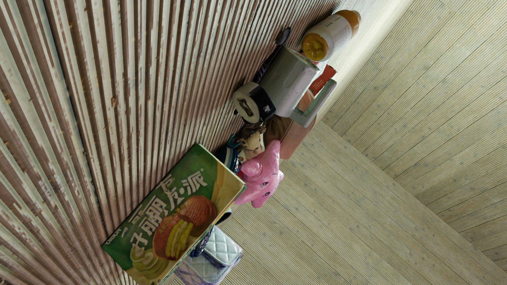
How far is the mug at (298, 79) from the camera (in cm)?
66.2
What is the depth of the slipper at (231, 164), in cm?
75.0
